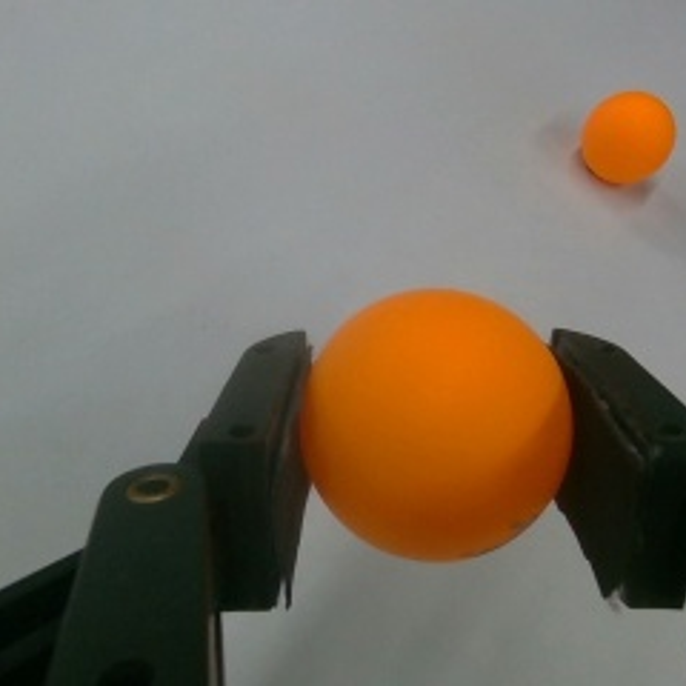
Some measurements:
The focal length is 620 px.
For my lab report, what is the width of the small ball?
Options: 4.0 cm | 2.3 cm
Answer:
4.0 cm
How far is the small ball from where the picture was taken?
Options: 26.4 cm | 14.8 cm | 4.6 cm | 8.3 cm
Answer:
26.4 cm
